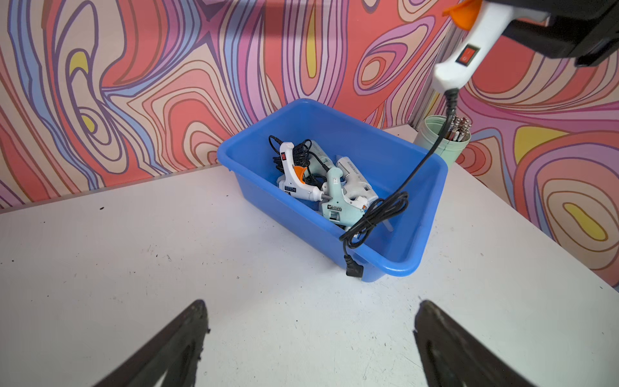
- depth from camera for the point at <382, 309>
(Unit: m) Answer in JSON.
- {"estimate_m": 0.370}
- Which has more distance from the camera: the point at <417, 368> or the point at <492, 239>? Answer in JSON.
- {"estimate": "point at <492, 239>"}
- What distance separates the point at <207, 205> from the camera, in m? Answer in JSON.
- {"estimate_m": 0.476}
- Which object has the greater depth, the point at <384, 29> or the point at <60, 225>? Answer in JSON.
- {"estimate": "point at <384, 29>"}
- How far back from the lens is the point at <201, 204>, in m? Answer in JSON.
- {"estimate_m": 0.476}
